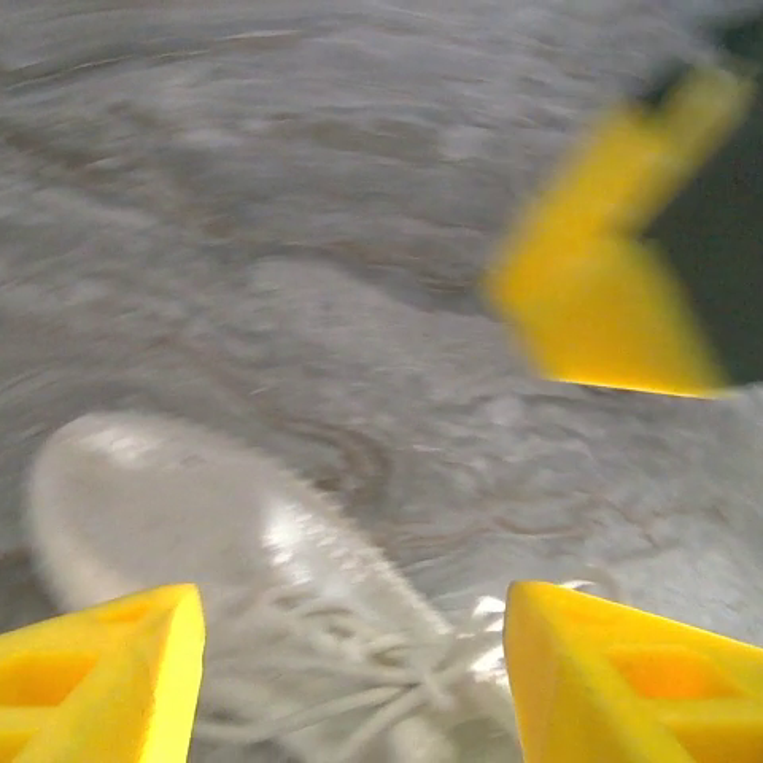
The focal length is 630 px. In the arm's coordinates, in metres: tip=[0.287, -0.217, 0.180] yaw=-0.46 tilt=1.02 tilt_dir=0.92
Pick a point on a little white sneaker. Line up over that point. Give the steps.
Little white sneaker: at (334, 666)
Going straight down, the gripper lands at: (238, 691)
Gap right in the image ≈ 0.026 m
Gap up in the image ≈ 0.005 m
Image right, in the arm's axes = (cos(yaw), sin(yaw)) = (cos(-0.46), sin(-0.46)) = (0.896, -0.444)
Image up, in the arm's axes = (-sin(yaw), cos(yaw)) = (0.444, 0.896)
Move = gap right × image right + gap up × image up = 0.026 × (0.896, -0.444) + 0.005 × (0.444, 0.896) = (0.026, -0.007) m
New position = tip + move = (0.287, -0.217) + (0.026, -0.007) = (0.313, -0.224) m
Distance to move = √(0.026² + (-0.007)²) = 0.027 m
Lined up already (within 0.02 m)? 0.027 ≥ 0.02, so no
